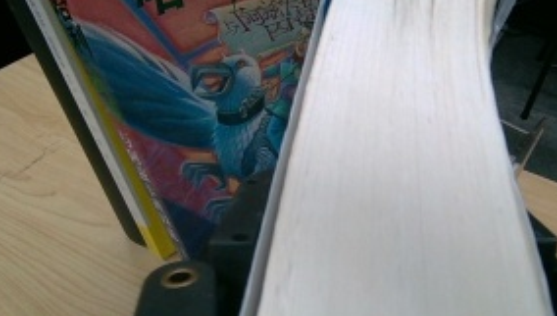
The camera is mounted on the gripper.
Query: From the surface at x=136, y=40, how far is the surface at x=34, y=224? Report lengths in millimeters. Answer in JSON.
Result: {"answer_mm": 223}
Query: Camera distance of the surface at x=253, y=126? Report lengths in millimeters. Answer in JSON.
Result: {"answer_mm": 264}
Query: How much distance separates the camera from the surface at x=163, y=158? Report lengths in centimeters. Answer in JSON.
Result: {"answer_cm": 23.6}
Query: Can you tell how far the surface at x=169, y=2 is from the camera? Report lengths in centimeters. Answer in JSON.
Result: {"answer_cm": 21.5}
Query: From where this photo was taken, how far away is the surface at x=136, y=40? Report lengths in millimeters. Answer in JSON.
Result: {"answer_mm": 212}
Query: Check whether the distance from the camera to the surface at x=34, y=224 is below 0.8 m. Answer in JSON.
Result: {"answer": true}
